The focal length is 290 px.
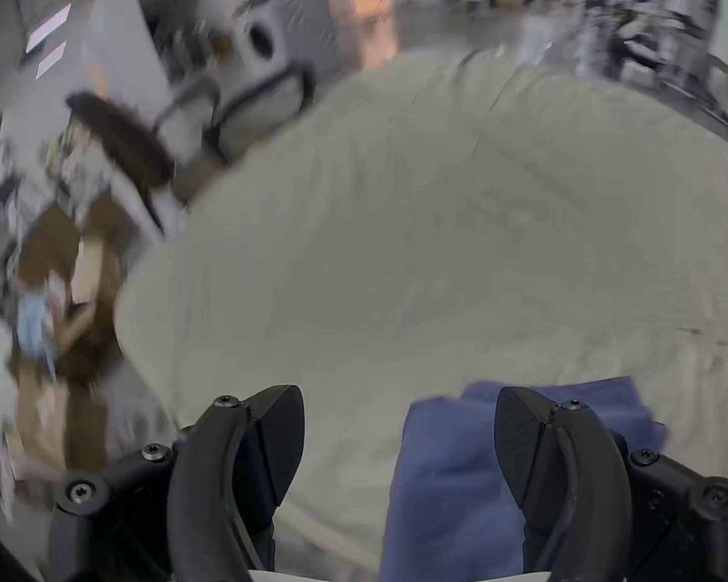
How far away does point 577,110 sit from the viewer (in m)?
0.420

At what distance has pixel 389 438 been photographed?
237mm

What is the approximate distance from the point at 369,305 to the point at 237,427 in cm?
24.1

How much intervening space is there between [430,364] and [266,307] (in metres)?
0.204

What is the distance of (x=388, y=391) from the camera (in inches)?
10.18

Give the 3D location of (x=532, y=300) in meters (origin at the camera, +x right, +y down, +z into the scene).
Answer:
(0.171, 0.013, 0.260)

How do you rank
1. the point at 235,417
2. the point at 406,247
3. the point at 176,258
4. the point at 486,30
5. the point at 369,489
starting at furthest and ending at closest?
the point at 486,30 > the point at 176,258 > the point at 406,247 > the point at 369,489 > the point at 235,417

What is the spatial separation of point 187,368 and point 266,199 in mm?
294

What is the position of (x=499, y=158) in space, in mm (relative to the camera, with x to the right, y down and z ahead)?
(206, -203, 378)

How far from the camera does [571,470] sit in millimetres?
51

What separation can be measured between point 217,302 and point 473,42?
3.891 metres

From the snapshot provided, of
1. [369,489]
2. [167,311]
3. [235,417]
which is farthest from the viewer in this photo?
[167,311]

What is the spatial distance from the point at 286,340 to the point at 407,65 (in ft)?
2.889

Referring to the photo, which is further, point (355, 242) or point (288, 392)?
point (355, 242)

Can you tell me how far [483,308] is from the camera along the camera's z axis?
27.2cm

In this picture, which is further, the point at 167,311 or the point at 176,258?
the point at 176,258

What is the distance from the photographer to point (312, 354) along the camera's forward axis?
0.297m

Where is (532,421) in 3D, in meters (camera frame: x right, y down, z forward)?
(0.052, 0.044, 0.077)

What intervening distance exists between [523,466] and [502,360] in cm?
18.3

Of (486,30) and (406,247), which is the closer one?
(406,247)

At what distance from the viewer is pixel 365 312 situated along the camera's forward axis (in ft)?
1.004

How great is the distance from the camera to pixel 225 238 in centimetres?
43.7

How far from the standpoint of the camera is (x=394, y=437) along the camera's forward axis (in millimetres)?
237
